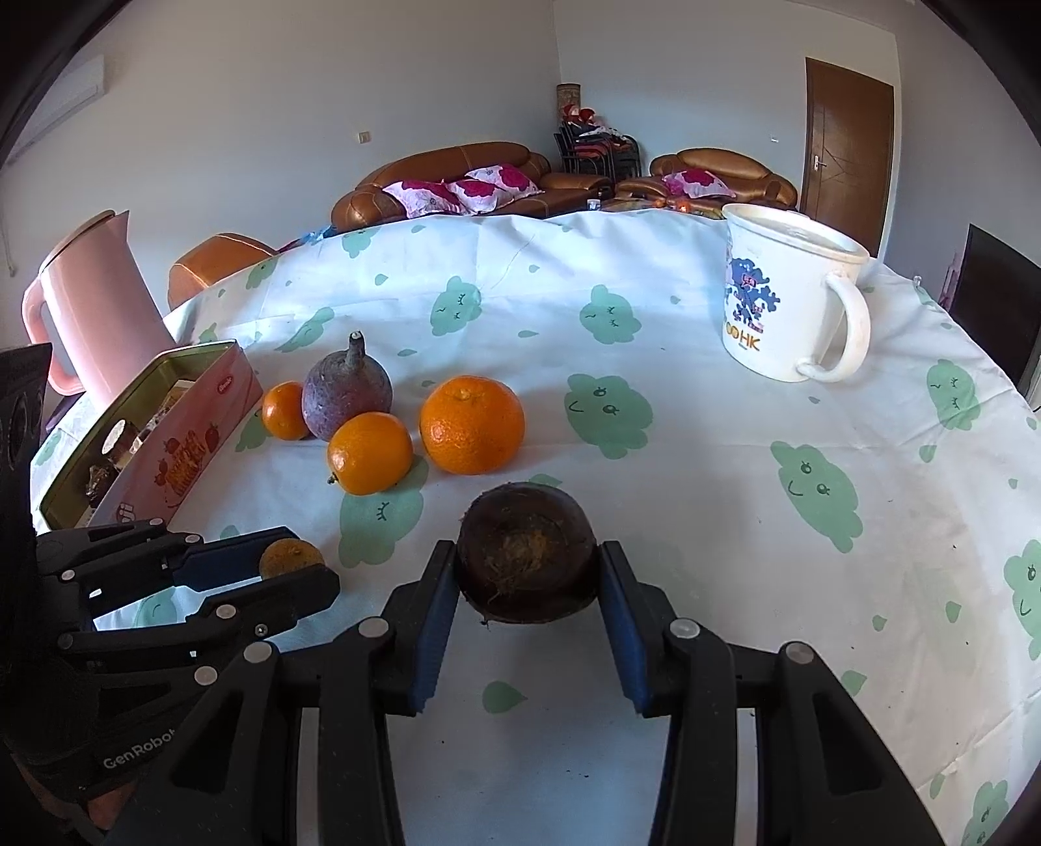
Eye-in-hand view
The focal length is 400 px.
From this view, does the dark brown fruit at (x=526, y=565) appear narrower than 2.1 cm? -> No
relative to the camera, is the white printed mug farther or closer than the dark brown fruit at (x=526, y=565)? -> Farther
The dark brown fruit at (x=526, y=565) stays put; if you carried the white printed mug there, would you move it right or left across the image? -> Left
The dark brown fruit at (x=526, y=565) won't move. To reach it, does the white printed mug go up or down in the image? -> Down
